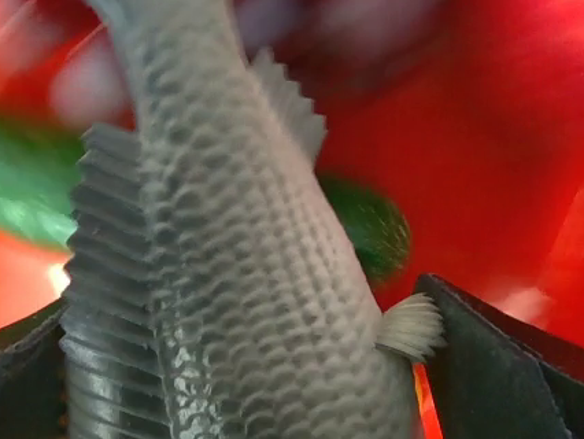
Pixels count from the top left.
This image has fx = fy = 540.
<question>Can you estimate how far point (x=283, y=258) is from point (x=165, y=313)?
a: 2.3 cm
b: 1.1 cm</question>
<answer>a: 2.3 cm</answer>
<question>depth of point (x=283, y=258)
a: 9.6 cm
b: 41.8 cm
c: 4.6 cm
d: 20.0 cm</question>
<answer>a: 9.6 cm</answer>
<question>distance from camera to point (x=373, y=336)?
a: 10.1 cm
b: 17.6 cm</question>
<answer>a: 10.1 cm</answer>
